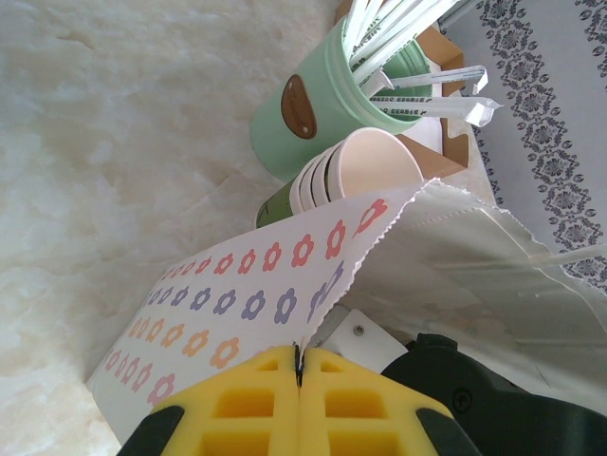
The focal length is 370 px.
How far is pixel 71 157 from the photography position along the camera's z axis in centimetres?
30.4

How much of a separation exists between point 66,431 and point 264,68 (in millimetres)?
393

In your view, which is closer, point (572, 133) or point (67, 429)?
point (67, 429)

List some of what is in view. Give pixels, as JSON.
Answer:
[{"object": "mint-green tumbler", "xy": [327, 142]}]

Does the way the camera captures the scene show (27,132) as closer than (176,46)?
Yes

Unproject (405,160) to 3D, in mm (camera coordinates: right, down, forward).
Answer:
(85, -55, 291)

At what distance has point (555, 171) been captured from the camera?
2.089 ft

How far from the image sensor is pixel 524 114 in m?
0.658

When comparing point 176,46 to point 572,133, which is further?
point 572,133

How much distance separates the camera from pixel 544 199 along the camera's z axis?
65.8 cm

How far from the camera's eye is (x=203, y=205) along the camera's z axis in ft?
1.173

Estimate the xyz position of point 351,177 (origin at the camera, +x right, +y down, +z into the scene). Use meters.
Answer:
(0.042, -0.041, 0.288)

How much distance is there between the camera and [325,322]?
208 millimetres

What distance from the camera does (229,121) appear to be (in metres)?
0.392

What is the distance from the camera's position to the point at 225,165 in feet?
1.243

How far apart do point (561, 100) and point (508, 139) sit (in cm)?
9.9

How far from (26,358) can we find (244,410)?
0.876ft

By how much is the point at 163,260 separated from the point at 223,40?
0.253m
